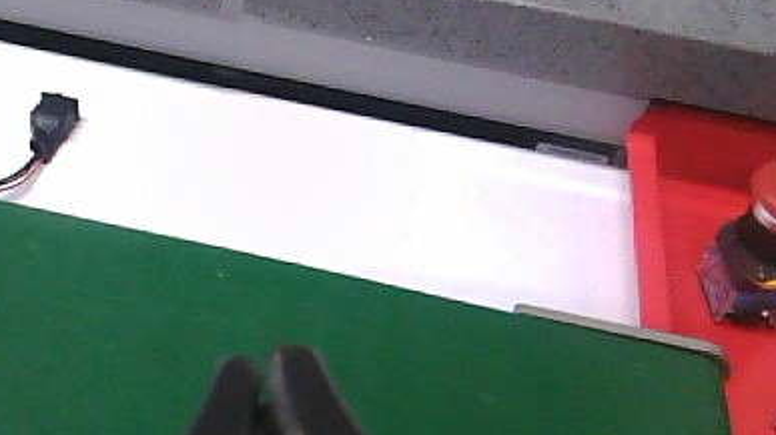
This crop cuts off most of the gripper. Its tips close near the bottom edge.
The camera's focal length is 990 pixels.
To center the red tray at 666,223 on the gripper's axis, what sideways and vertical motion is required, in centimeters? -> 20.1 centimetres to the right / 13.5 centimetres down
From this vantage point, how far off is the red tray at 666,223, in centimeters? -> 50.3 centimetres
